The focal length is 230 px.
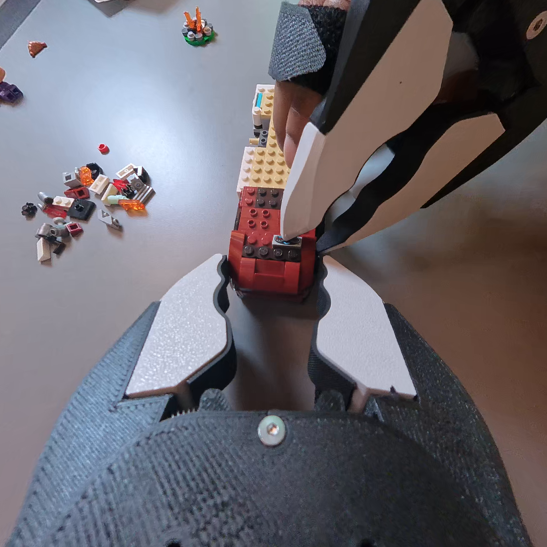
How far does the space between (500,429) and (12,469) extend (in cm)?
27.9

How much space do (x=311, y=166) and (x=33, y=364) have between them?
0.685 ft

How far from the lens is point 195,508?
0.040m

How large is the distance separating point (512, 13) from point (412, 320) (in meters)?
0.135

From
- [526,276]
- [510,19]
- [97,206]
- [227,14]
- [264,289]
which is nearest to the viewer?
[510,19]

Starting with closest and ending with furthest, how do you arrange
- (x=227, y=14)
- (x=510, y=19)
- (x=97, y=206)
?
(x=510, y=19) < (x=97, y=206) < (x=227, y=14)

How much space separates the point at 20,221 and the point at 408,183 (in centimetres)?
27.7

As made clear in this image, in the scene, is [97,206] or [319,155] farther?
[97,206]

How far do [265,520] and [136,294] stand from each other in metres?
0.159

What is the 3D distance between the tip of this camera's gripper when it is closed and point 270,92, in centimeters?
15.2

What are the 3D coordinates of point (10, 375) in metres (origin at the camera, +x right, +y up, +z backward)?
(-0.170, -0.066, -0.149)

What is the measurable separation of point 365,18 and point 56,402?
232mm

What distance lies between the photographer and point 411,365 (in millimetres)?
68

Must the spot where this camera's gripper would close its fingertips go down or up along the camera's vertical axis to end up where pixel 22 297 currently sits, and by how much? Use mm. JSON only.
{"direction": "down", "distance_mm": 26}

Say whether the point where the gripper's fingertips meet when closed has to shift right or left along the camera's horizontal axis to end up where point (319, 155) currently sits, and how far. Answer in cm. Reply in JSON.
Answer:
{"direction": "right", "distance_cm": 1.8}

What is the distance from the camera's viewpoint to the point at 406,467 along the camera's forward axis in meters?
0.045

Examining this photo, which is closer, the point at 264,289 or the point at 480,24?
the point at 480,24

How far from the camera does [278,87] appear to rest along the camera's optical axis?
97 mm

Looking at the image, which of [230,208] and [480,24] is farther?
[230,208]

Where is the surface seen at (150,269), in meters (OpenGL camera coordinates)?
(-0.090, 0.003, -0.168)

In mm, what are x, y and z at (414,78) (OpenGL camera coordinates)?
(45, 62, -73)

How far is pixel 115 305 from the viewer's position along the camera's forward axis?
0.160 m

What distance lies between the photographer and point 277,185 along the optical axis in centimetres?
16.2

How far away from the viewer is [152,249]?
0.173 m

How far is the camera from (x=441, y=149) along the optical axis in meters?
0.094

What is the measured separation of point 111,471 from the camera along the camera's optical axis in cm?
4.4

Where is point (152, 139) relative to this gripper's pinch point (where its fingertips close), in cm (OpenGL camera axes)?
(-10.8, 11.2, -6.2)
